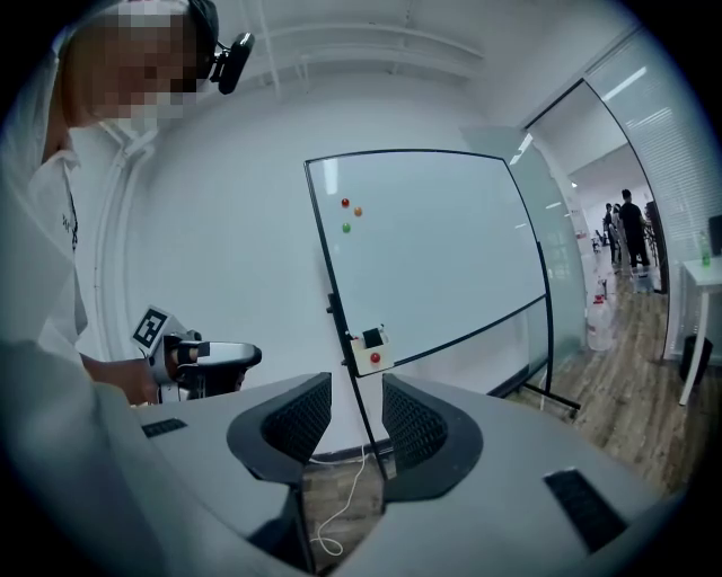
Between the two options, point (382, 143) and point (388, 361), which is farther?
point (382, 143)

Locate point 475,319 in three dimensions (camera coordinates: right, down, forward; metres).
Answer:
(0.505, 0.133, 0.657)

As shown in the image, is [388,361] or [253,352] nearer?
[253,352]

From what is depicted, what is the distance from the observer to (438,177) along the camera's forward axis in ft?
2.188

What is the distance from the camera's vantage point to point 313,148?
3.309 feet

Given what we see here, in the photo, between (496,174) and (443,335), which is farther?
(496,174)

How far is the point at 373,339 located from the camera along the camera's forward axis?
20.57 inches

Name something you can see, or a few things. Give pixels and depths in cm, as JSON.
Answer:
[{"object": "whiteboard", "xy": [441, 260], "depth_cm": 64.8}, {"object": "eraser", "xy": [371, 335], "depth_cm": 52.8}]

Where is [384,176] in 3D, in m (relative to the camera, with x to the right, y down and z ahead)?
(0.102, -0.475, 0.638)

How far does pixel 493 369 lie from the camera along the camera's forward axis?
1049 mm

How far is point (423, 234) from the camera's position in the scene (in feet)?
2.114

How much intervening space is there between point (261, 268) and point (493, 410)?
3.684 feet

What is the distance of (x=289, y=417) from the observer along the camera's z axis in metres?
0.062

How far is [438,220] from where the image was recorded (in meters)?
0.655

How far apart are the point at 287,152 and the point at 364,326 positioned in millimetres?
1309

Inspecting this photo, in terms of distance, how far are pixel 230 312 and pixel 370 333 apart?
92.4cm

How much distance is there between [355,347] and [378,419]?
790mm

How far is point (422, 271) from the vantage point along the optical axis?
0.637m
